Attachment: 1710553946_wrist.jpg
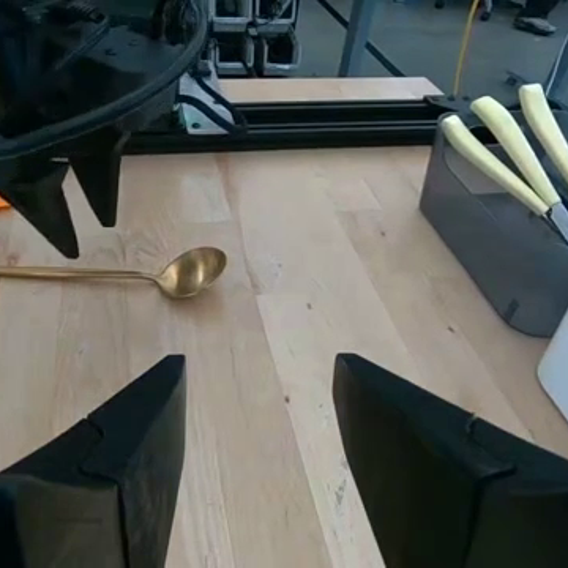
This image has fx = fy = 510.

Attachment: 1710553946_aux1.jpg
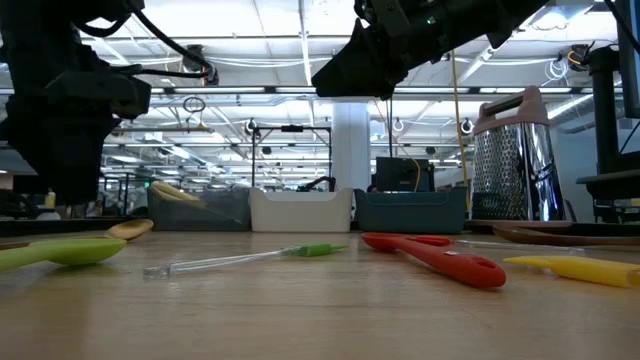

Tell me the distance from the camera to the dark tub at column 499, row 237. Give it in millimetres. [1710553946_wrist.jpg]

361 mm.

